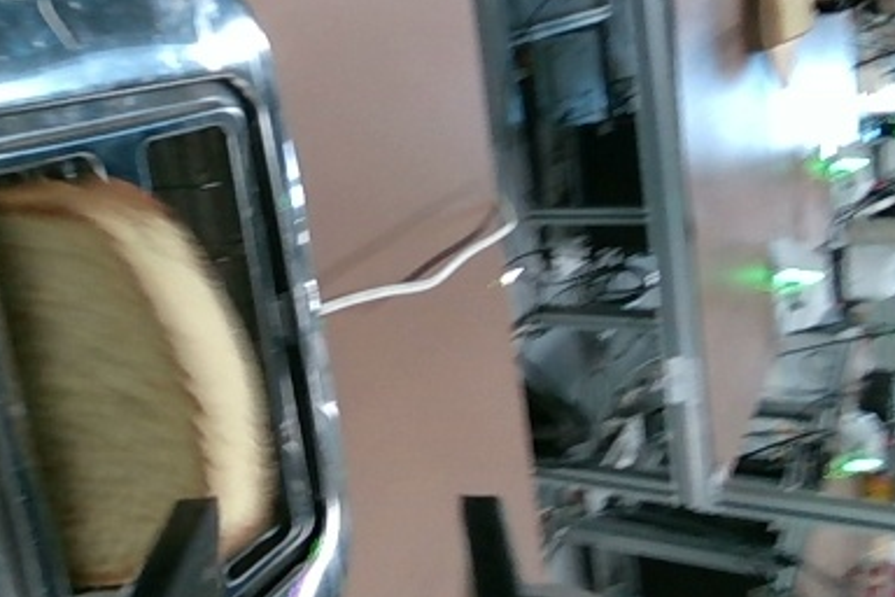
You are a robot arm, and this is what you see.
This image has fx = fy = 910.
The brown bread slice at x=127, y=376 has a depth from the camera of 21.5 centimeters.
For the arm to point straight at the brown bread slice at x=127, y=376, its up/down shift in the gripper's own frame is 1.5 centimeters up.
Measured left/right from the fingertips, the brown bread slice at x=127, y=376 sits 5.4 centimeters left.
